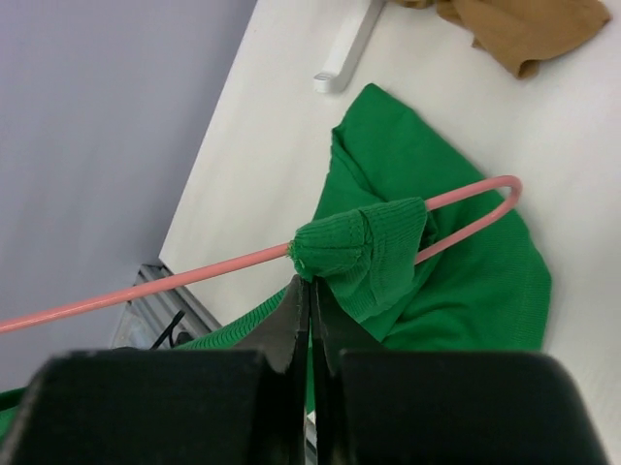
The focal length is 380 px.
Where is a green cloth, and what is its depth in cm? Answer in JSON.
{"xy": [479, 295], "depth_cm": 28.0}
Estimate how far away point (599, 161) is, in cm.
25.4
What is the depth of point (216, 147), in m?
0.604
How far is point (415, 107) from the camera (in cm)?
36.3
